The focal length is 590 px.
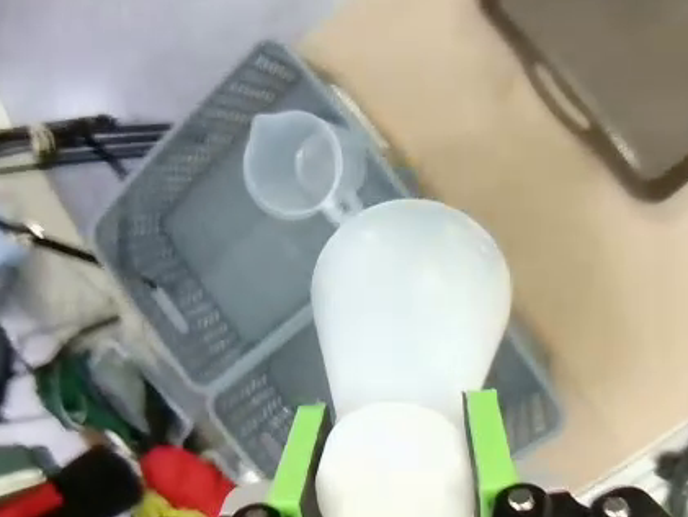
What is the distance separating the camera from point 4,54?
1.965 meters

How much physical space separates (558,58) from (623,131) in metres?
0.099

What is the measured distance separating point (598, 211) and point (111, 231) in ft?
1.722

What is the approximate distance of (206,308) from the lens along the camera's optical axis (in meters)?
0.706

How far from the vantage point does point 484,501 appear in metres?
0.108

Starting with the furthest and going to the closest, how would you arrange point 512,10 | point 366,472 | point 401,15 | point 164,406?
point 164,406 → point 401,15 → point 512,10 → point 366,472

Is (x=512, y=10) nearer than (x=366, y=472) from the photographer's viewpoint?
No

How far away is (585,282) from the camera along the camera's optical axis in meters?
0.586

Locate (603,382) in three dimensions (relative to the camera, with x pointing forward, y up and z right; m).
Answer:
(0.597, -0.134, 0.284)

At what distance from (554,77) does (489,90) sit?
69mm

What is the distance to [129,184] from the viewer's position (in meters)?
0.589

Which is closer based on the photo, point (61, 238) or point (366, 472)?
point (366, 472)

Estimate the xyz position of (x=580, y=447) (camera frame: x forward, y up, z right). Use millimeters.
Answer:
(616, -214, 270)

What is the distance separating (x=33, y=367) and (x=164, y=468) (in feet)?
1.893

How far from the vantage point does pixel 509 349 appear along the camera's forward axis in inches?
24.35

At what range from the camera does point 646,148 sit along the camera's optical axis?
0.539 meters

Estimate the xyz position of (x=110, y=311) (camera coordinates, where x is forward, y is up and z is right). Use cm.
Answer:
(190.5, -17.8, -79.3)

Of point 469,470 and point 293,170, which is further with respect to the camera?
point 293,170

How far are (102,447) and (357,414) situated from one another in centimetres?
169.6

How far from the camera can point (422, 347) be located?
161 millimetres

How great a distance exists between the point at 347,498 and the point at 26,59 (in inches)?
90.72

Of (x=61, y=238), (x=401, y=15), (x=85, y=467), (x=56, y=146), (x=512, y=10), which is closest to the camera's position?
(x=512, y=10)

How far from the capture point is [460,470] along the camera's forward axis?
12.2 cm
